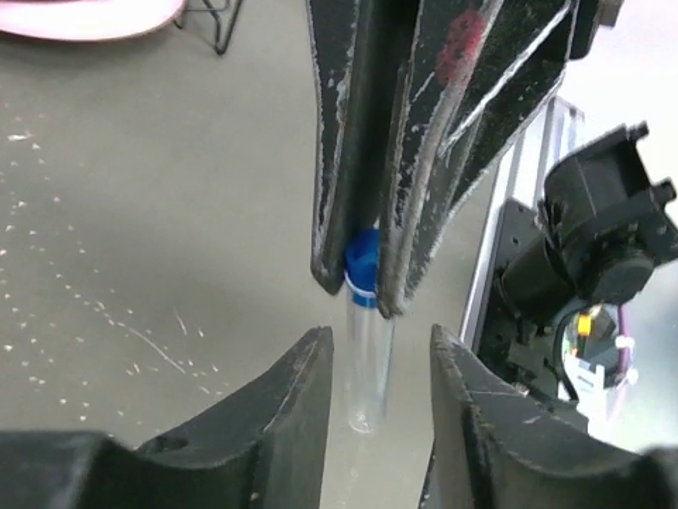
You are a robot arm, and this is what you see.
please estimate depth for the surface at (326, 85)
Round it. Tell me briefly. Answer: Approximately 4 in.
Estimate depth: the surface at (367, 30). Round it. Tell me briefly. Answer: Depth: 4 in.
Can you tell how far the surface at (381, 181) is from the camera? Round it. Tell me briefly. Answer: Somewhere near 5 in.
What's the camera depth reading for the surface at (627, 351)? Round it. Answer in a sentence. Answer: It's roughly 17 in from the lens.
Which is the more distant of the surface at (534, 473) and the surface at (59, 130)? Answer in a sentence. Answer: The surface at (59, 130) sits farther back.
